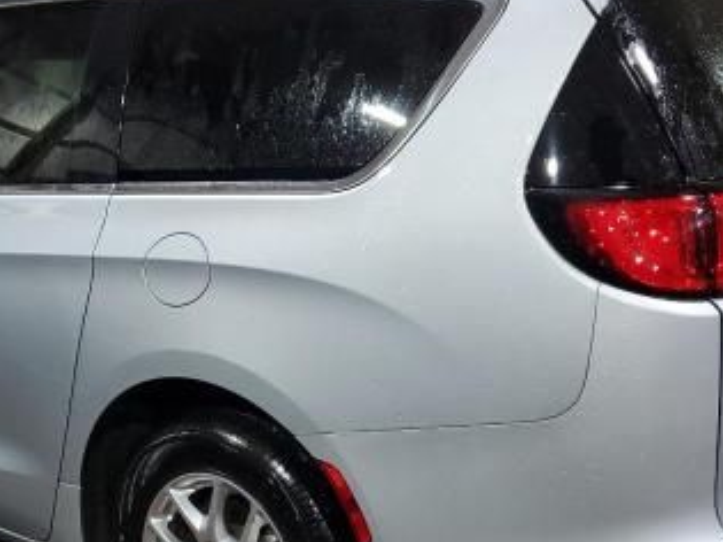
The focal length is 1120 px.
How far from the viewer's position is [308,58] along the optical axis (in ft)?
7.17

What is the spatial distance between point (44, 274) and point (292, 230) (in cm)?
67

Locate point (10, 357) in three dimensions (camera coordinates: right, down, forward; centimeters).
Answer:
(-80, 20, 250)

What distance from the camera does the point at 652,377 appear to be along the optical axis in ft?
5.85

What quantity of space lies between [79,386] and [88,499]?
27 centimetres

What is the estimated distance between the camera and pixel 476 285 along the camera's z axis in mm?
1869

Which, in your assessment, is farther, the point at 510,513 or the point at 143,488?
the point at 143,488

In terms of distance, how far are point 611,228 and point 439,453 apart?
47 cm

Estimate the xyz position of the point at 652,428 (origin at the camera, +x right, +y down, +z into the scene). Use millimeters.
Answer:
(455, 247, 1797)

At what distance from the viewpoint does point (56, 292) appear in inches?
94.0

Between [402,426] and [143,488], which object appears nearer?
[402,426]

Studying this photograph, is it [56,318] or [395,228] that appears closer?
[395,228]

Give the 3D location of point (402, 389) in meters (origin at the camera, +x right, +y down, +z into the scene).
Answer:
(0.07, 0.20, 1.93)

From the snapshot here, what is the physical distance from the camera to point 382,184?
1987 millimetres

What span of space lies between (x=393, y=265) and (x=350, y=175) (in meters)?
0.21

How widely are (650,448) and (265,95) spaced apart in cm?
99

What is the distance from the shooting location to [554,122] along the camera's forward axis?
73.8 inches

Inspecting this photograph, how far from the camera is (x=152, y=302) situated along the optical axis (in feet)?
7.29

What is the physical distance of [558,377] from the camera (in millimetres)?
1824

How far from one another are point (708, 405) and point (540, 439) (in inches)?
10.3

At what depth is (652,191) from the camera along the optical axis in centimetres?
183
